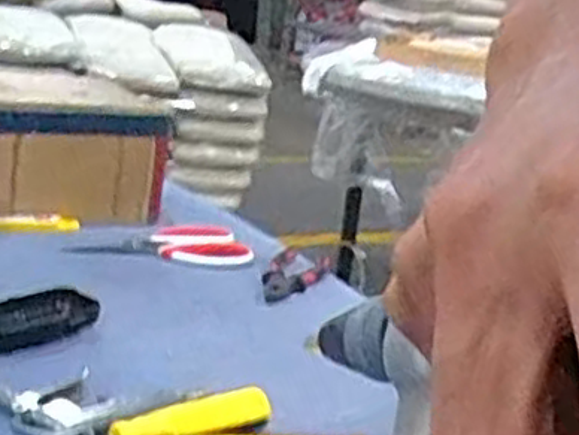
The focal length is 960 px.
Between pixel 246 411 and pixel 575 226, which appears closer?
pixel 575 226

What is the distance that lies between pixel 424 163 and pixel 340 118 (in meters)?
0.323

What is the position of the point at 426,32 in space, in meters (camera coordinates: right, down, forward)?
(0.351, -0.487, 2.654)

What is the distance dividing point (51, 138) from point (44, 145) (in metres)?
0.011

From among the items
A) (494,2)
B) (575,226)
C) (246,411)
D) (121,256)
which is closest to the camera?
(575,226)

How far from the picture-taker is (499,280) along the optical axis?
0.177 m

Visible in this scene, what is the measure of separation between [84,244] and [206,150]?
3.460 feet

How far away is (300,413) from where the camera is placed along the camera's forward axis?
2.368ft

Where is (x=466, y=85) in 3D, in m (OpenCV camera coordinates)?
(0.397, -0.300, 2.321)

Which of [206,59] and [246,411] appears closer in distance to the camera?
[246,411]

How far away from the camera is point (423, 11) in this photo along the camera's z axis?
9.013 feet

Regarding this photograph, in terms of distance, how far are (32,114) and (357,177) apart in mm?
1916

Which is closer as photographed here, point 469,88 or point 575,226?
point 575,226

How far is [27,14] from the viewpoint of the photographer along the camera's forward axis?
2.130 metres

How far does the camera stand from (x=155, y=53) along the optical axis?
7.128 ft

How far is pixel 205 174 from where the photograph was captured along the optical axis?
79.00 inches

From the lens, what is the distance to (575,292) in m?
0.158

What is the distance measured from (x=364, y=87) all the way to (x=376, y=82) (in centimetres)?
3.4

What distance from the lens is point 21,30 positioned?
1968mm

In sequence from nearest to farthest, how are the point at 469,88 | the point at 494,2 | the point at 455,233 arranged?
1. the point at 455,233
2. the point at 469,88
3. the point at 494,2

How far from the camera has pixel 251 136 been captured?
2052mm

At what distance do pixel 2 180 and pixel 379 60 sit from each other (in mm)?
1698

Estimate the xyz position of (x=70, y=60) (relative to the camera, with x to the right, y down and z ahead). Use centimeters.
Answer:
(-45.4, -32.9, 197.2)
